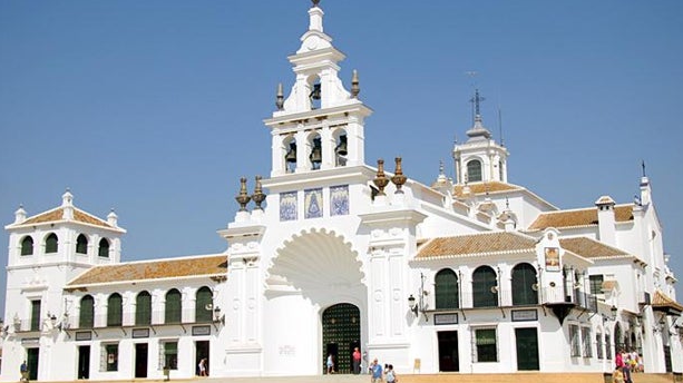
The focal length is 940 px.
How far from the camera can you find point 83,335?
171 feet

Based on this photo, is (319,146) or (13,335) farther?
(13,335)

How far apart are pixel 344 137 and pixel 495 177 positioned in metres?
28.6

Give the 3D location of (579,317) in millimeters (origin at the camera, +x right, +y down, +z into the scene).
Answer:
(10611, 5628, 41663)

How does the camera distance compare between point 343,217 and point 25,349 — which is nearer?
point 343,217

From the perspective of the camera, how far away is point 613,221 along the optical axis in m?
55.5

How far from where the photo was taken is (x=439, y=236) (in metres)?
46.2

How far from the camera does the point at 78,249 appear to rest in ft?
182

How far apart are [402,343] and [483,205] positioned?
22.1 m

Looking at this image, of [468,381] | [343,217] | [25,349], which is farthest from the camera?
[25,349]

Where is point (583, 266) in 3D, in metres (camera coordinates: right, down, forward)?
(11.24, 3.50, 43.54)

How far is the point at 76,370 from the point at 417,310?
21.5 meters

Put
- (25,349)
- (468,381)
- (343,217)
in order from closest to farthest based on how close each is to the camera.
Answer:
(468,381)
(343,217)
(25,349)

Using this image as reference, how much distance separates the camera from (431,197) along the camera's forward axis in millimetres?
51440

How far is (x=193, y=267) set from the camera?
2009 inches

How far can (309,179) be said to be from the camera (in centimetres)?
4412

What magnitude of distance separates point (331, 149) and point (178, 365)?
573 inches

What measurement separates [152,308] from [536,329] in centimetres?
2174

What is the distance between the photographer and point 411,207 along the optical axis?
139 ft

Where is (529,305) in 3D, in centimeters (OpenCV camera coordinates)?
(791, 480, 3935)

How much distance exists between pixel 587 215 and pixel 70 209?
3125 cm

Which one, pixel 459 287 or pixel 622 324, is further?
pixel 622 324

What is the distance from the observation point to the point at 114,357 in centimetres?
5106
